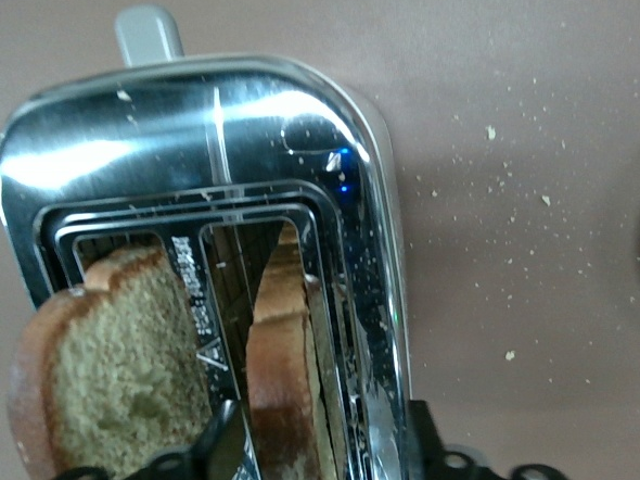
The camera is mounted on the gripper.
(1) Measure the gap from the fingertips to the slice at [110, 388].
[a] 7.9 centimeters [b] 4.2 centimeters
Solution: [a] 7.9 centimeters
